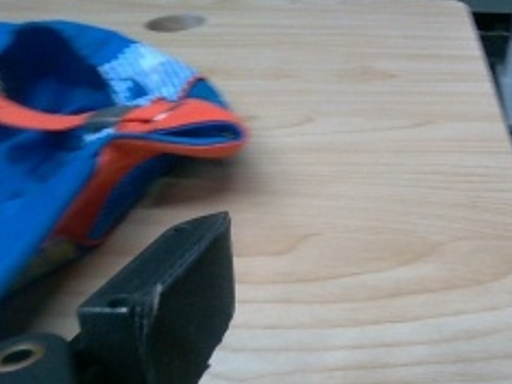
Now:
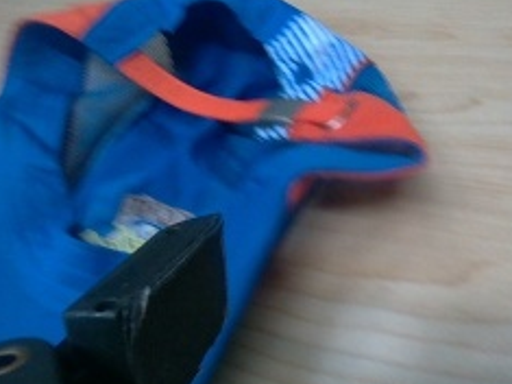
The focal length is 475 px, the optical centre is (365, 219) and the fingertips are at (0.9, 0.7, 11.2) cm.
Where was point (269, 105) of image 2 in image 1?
[97, 112]
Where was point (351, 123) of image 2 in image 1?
[175, 114]
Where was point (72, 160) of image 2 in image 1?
out of view
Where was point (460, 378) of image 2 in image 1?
[287, 330]
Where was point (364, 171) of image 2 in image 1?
[184, 148]
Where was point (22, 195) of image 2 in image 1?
out of view
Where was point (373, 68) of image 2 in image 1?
[205, 82]
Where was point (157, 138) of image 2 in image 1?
out of view
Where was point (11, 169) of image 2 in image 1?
out of view
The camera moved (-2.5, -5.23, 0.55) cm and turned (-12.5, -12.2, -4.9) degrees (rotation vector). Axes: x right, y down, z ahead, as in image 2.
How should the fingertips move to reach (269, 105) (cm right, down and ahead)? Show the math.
Same point in image 1: (97, 112)
Lens distortion: small
Corrected for the turn = (97, 112) rotated by (12.5, 12.2, 4.9) degrees = (217, -8)
Parallax in y = -8 - 105 = -113 px
Pixels from centre = -8 - 219 = -227 px
Depth = (focal length * move down - pixels from centre * move ahead) / parallax = (475 * (-5.23) - (-227) * 0.55) / (-113) = (-2484.25 - (-124.85)) / (-113) = -2359.4 / (-113) = 20.9 cm
Right of the camera = (x - centre x) * depth / focal length = (269 - 365) * 20.9 / 475 = -4.2 cm
Down from the camera = (y - centre y) * depth / focal length = (105 - 219) * 20.9 / 475 = -5.0 cm
From the fingertips = (right, down, depth) - fingertips = (-4.2, -5.0, 20.9) - (0.9, 0.7, 11.2) = (-5.1, -5.7, 9.7) cm
If I closed now, would that point be between the fingertips? no
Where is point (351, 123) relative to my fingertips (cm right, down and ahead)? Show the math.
Same point in image 1: (175, 114)
Lens distortion: small
Corrected for the turn = (175, 114) rotated by (12.5, 12.2, 4.9) degrees = (289, -5)
Parallax in y = -5 - 123 = -128 px
Pixels from centre = -5 - 219 = -224 px
Depth = (focal length * move down - pixels from centre * move ahead) / parallax = (475 * (-5.23) - (-224) * 0.55) / (-128) = (-2484.25 - (-123.2)) / (-128) = -2361.05 / (-128) = 18.4 cm
Right of the camera = (x - centre x) * depth / focal length = (351 - 365) * 18.4 / 475 = -0.5 cm
Down from the camera = (y - centre y) * depth / focal length = (123 - 219) * 18.4 / 475 = -3.7 cm
From the fingertips = (right, down, depth) - fingertips = (-0.5, -3.7, 18.4) - (0.9, 0.7, 11.2) = (-1.4, -4.4, 7.2) cm
If I closed now, would that point be between the fingertips? no
